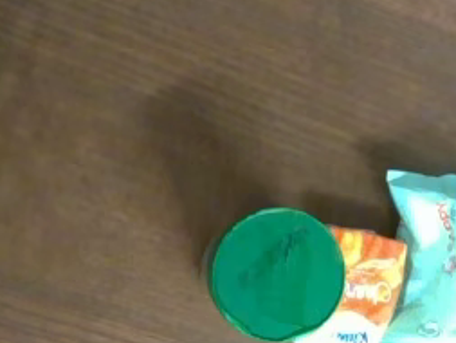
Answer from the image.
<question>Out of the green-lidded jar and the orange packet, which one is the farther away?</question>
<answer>The orange packet</answer>
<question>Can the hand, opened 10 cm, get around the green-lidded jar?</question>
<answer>Yes</answer>
